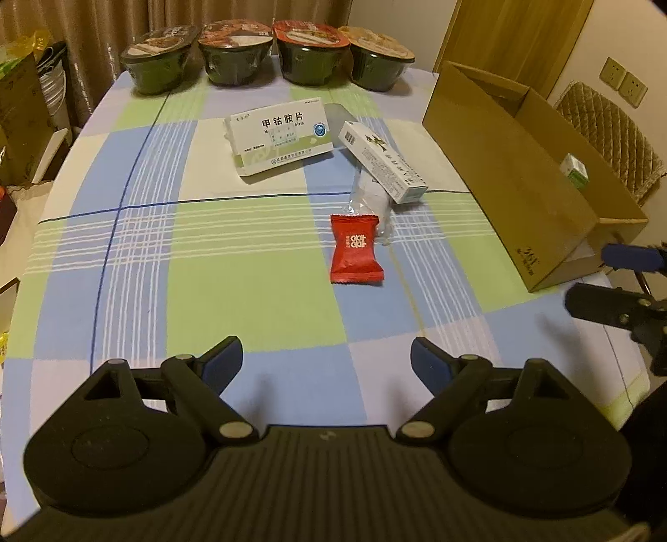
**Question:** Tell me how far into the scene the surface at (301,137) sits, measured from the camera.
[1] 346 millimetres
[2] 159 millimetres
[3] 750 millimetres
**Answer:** [1]

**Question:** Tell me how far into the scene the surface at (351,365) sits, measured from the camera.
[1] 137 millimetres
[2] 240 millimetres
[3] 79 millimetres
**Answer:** [2]

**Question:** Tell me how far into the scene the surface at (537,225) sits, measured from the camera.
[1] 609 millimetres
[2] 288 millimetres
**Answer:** [2]

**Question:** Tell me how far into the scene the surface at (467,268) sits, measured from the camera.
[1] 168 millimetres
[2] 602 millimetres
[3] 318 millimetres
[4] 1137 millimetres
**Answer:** [3]

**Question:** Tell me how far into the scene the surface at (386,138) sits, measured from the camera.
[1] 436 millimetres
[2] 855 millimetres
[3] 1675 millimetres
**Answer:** [1]

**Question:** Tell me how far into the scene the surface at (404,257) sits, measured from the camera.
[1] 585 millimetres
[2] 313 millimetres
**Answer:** [2]

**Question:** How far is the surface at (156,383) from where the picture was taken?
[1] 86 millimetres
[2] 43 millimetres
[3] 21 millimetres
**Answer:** [1]

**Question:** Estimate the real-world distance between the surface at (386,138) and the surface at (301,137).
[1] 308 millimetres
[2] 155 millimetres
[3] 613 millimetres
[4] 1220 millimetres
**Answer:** [2]

